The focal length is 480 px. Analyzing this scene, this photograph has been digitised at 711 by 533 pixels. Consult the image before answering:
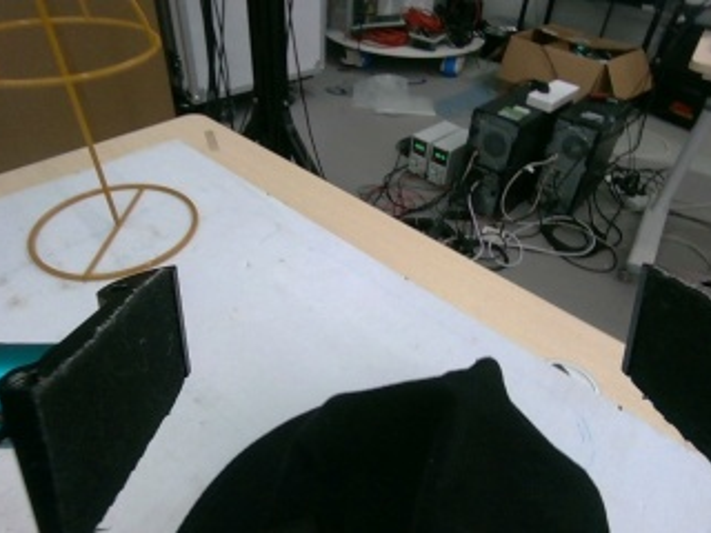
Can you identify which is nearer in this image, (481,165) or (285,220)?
(285,220)

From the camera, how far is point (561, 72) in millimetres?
2282

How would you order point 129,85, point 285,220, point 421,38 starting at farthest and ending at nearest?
point 421,38 → point 129,85 → point 285,220

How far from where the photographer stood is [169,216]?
510 millimetres

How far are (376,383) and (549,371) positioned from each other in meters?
0.137

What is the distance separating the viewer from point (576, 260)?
1.536 metres

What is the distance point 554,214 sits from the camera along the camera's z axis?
1.704 m

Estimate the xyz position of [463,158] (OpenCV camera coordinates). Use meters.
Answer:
(0.388, -0.388, 1.741)

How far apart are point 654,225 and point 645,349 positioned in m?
1.746

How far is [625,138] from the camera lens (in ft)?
7.270

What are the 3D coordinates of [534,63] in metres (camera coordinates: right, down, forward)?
(0.880, -1.002, 2.369)

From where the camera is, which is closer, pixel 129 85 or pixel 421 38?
pixel 129 85

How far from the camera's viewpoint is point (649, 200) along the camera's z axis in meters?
1.682

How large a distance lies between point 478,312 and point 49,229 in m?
0.429

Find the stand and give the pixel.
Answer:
[87,132]

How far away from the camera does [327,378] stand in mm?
363

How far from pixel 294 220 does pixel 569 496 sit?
390 mm

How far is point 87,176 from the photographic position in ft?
1.838
